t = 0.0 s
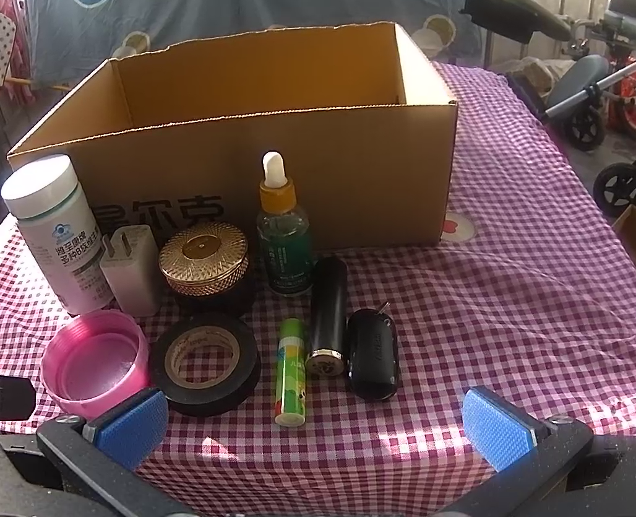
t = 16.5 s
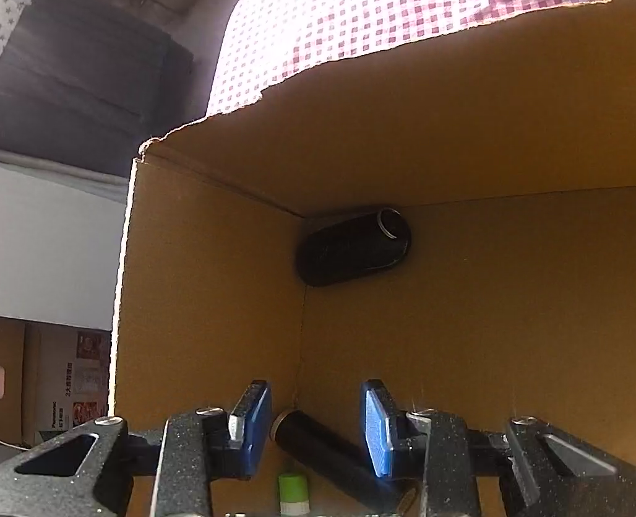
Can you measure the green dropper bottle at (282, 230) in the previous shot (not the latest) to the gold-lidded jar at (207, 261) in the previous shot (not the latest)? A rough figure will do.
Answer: The straight-line distance between the green dropper bottle at (282, 230) in the previous shot (not the latest) and the gold-lidded jar at (207, 261) in the previous shot (not the latest) is 0.05 metres.
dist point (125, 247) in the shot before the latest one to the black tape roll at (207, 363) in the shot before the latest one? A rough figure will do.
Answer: Measured point to point, point (125, 247) in the shot before the latest one and the black tape roll at (207, 363) in the shot before the latest one are 0.09 metres apart.
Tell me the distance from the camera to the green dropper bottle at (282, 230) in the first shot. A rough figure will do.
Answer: The green dropper bottle at (282, 230) in the first shot is at a depth of 0.26 metres.
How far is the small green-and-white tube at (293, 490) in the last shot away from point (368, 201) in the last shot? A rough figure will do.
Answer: As the crow flies, the small green-and-white tube at (293, 490) in the last shot to point (368, 201) in the last shot is 0.14 metres.
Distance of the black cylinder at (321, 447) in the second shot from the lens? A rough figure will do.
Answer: Along the camera's viewing axis, the black cylinder at (321, 447) in the second shot is 0.20 metres out.
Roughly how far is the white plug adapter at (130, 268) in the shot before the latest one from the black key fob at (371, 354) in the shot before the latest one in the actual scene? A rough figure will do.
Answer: The white plug adapter at (130, 268) in the shot before the latest one and the black key fob at (371, 354) in the shot before the latest one sit about 0.15 metres from each other.
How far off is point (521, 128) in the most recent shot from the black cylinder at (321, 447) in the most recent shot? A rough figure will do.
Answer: The 3D distance between the black cylinder at (321, 447) in the most recent shot and point (521, 128) in the most recent shot comes to 0.16 metres.
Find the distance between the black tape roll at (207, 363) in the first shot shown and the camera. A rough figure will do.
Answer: The camera is separated from the black tape roll at (207, 363) in the first shot shown by 0.25 metres.
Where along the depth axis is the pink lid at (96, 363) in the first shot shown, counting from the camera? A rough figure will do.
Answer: Looking through the camera, the pink lid at (96, 363) in the first shot shown is about 0.25 metres away.
